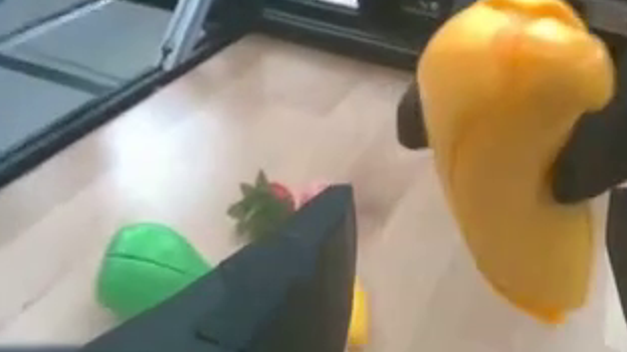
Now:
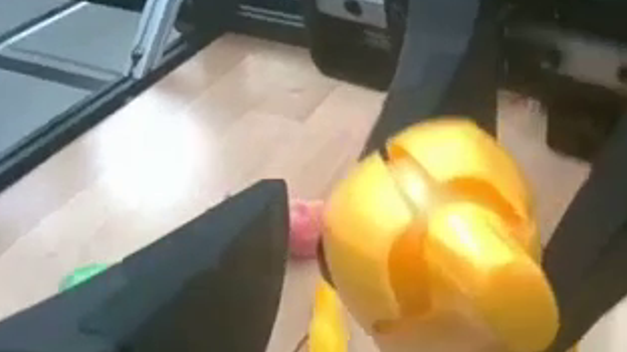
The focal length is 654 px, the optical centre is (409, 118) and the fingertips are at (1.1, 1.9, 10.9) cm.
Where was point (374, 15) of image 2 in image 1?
out of view
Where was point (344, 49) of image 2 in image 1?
[390, 13]
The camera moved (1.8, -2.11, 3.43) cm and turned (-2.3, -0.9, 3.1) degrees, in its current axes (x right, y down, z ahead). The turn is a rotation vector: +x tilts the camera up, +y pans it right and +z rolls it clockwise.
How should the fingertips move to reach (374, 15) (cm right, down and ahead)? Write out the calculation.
Match in image 1: out of view, so can't triangulate
Depth ≈ 18.7 cm
Right of the camera = (x − centre x) × depth / focal length = (374 − 409) × 18.7 / 654 = -1.0 cm
Down from the camera = (y − centre y) × depth / focal length = (15 − 118) × 18.7 / 654 = -2.9 cm
Offset = (right, down, depth) − fingertips = (-1.0, -2.9, 18.7) − (1.1, 1.9, 10.9) = (-2.1, -4.8, 7.8) cm
Would the fingertips close on that exact spot? no
